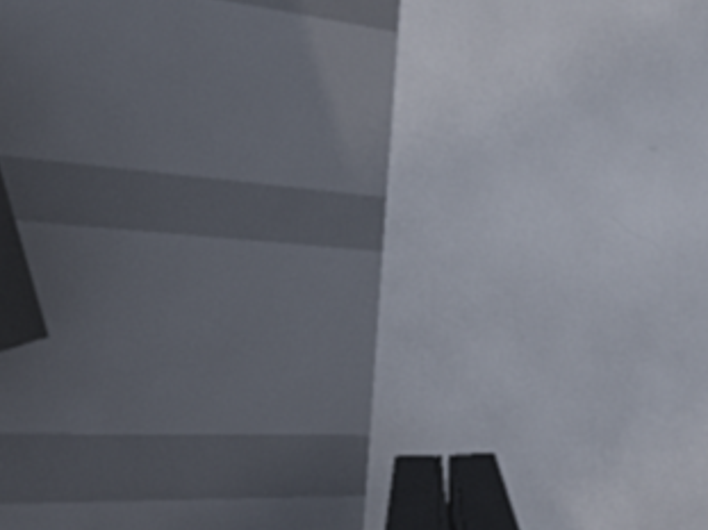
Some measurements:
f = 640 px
Prompt: Which one is less deep in the scene, the spot at pixel 108,390 or the spot at pixel 679,355?
Response: The spot at pixel 108,390.

Prompt: Please report the distance between the lens and the spot at pixel 618,358.
Response: About 157 millimetres.

Prompt: Is the spot at pixel 231,296 in excess of 300 millimetres from the lens?
Response: No.

Prompt: At what distance from the camera does the spot at pixel 460,283 appear?
Response: About 151 millimetres.

